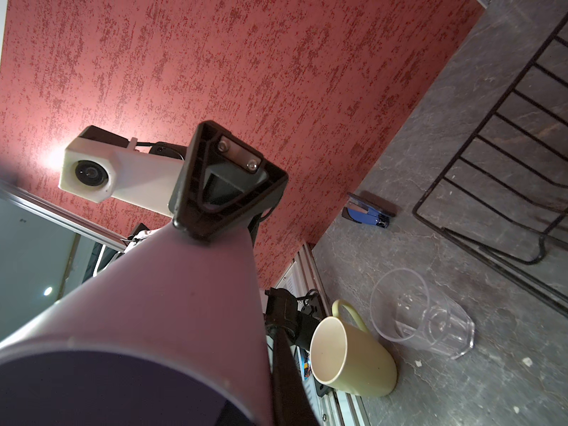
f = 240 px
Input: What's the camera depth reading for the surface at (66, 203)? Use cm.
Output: 67.1 cm
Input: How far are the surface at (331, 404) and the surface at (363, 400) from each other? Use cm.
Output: 7.3 cm
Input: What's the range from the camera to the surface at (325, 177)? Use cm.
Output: 72.9 cm
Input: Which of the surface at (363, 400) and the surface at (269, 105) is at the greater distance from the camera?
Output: the surface at (269, 105)
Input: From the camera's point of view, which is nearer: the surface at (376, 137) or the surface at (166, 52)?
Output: the surface at (166, 52)
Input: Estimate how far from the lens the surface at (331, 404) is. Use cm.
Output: 43.8 cm
